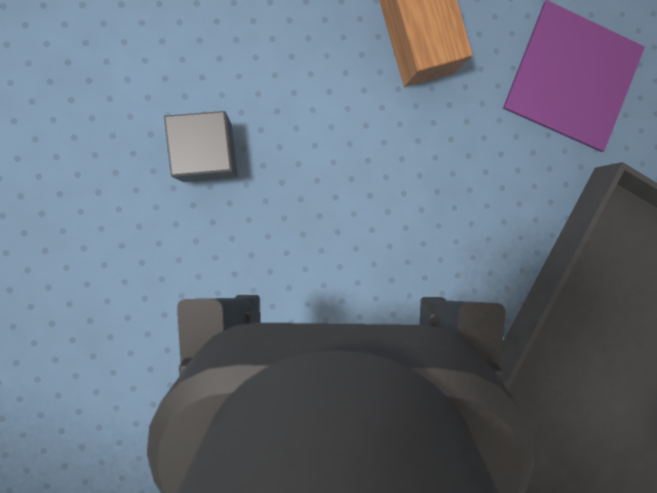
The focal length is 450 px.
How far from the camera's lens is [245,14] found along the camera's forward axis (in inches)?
10.45

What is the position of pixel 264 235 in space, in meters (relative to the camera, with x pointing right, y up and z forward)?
(-0.038, 0.006, 0.271)

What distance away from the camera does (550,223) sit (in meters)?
0.29

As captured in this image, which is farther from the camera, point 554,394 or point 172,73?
point 554,394

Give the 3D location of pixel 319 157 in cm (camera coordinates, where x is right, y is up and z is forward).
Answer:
(-0.5, 5.4, 27.3)

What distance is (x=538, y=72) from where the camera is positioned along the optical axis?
0.28 meters

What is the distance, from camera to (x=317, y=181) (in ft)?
0.90

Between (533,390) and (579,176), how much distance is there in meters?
0.14

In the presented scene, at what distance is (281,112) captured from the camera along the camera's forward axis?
270mm

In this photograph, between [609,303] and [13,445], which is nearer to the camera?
[13,445]

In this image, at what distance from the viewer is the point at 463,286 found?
0.28 m

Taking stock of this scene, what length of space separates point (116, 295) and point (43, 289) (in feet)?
0.13

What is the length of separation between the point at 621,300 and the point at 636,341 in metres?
0.03

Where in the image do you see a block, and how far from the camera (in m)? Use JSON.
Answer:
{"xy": [200, 146], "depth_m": 0.235}

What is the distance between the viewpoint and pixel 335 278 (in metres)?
0.28

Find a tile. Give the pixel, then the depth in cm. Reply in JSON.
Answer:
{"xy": [574, 76], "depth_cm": 28.3}

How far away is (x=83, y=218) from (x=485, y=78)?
25.5cm

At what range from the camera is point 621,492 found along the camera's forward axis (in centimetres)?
29.7
